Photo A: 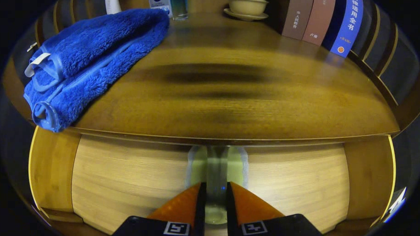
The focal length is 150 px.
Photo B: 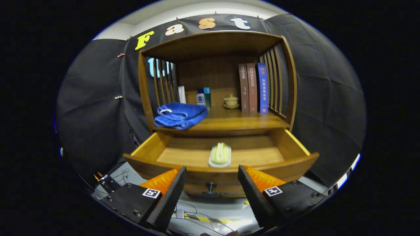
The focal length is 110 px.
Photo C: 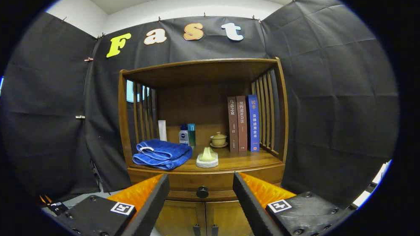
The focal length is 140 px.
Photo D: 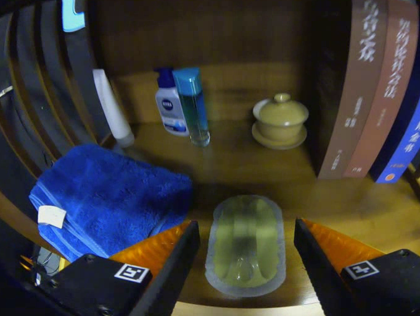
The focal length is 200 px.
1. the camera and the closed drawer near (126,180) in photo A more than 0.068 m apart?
Yes.
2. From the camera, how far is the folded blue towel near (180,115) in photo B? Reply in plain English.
0.390 m from the camera.
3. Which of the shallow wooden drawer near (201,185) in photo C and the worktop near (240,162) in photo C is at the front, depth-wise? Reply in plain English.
The shallow wooden drawer is closer to the camera.
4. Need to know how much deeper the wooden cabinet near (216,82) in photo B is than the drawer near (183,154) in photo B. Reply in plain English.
0.213 m behind.
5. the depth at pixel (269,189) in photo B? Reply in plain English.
The depth is 0.064 m.
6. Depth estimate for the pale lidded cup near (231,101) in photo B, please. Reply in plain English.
It's about 0.547 m away.
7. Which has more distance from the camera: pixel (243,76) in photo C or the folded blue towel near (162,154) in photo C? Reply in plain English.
Pixel (243,76) in photo C, I'd say.
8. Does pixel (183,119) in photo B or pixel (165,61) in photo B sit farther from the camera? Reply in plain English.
Pixel (165,61) in photo B is deeper.
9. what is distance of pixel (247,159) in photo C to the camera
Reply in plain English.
The depth is 0.474 m.
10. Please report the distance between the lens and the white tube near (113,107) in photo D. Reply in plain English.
It's about 0.304 m away.
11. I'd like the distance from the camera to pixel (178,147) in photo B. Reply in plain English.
Depth: 0.436 m.
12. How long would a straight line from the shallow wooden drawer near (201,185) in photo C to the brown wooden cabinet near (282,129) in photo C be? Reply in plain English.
About 0.332 m, straight-line.
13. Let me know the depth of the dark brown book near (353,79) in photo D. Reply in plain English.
Close to 0.132 m.
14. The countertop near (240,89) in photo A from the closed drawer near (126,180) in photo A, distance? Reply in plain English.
They're about 0.191 m apart.
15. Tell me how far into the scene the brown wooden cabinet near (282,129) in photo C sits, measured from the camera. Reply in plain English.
About 0.404 m from the camera.
